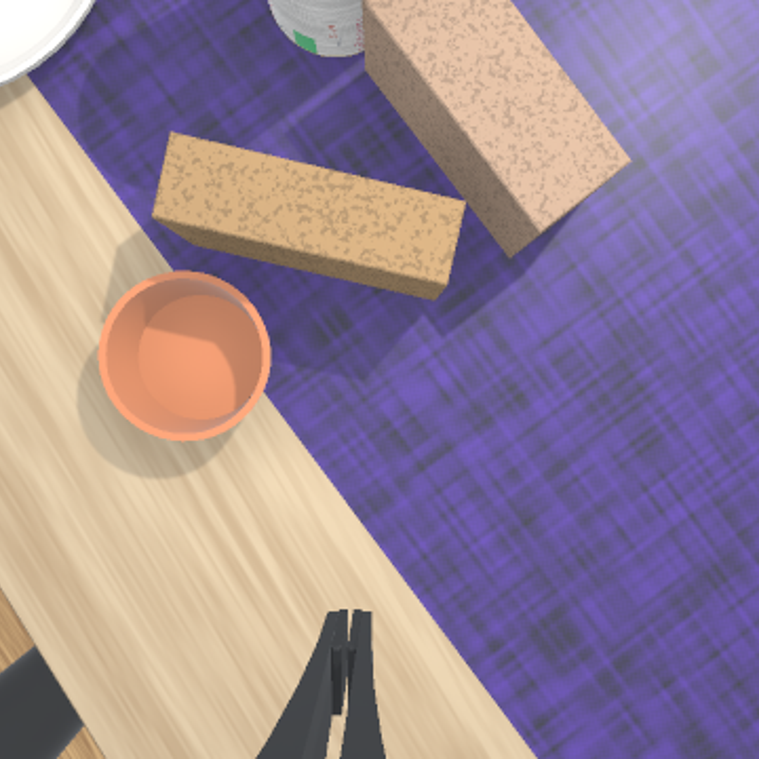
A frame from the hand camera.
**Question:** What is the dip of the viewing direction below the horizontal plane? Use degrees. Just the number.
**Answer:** 89

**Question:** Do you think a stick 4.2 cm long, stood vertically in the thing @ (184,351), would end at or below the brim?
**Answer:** no

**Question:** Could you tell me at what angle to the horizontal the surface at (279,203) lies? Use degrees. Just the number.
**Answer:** 0

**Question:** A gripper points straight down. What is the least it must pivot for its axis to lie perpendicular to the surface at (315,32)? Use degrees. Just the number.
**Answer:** 90

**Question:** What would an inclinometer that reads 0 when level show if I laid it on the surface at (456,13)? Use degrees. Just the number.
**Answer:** 0

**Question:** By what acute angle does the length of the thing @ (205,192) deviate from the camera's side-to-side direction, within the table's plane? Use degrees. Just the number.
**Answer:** 13

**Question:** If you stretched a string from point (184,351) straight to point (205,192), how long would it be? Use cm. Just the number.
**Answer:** 8.9

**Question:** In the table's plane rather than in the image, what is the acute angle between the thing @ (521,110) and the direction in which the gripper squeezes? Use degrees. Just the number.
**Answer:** 52

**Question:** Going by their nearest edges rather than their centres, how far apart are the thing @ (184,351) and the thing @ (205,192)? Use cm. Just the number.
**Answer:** 1.5

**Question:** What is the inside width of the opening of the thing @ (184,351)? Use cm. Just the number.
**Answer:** 7.1

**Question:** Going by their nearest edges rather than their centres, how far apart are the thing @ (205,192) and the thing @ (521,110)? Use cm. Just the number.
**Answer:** 1.6

